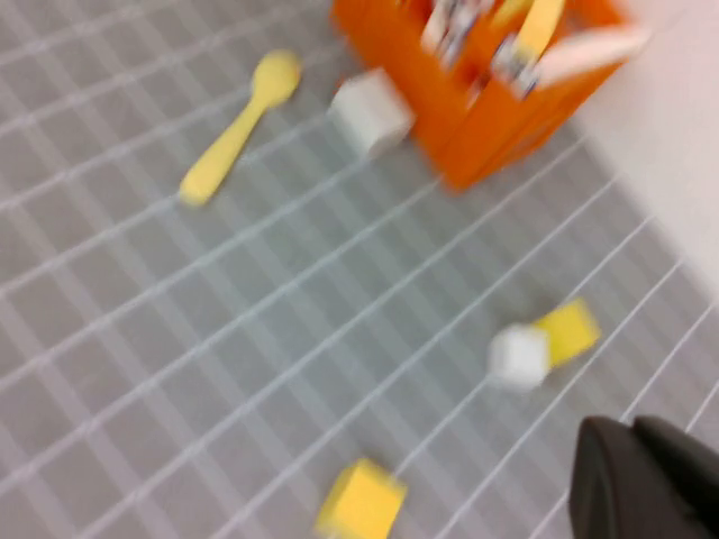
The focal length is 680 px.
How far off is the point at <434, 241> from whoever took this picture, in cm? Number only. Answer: 54.4
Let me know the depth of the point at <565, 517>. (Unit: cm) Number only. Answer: 49.6
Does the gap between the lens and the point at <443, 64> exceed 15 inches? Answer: Yep
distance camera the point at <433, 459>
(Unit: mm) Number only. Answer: 472
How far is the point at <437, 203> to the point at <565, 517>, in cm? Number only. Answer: 25.7
